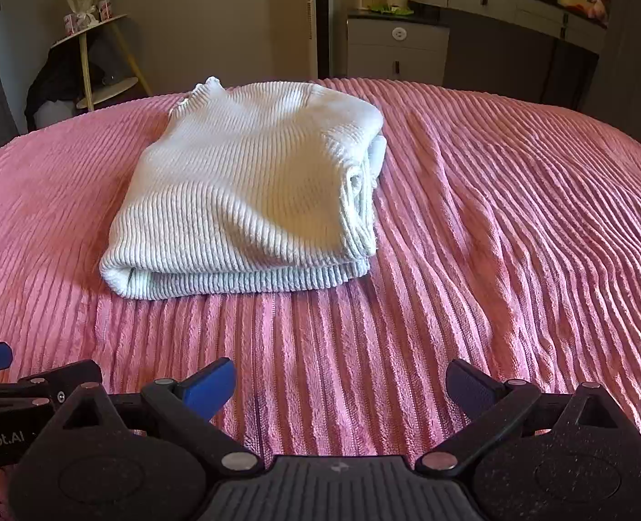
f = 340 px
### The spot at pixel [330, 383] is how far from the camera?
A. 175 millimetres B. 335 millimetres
A.

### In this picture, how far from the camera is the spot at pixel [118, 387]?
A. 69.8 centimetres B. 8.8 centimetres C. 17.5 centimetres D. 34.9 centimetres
C.

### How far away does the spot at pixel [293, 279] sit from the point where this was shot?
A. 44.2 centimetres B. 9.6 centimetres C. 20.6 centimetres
C.

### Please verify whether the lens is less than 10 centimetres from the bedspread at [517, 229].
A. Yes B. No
B.

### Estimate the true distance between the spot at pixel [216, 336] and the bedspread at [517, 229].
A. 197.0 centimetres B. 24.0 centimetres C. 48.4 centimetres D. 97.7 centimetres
B.

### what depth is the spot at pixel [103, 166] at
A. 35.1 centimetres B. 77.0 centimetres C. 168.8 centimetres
A.

